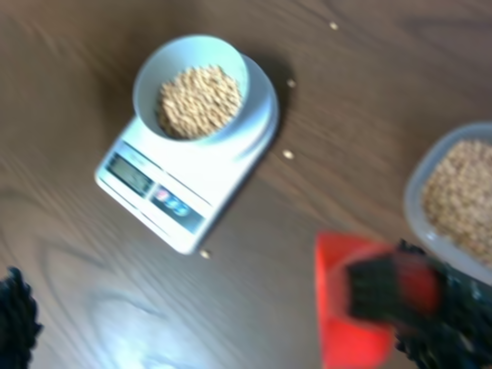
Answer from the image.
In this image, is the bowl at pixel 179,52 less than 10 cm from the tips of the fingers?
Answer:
No
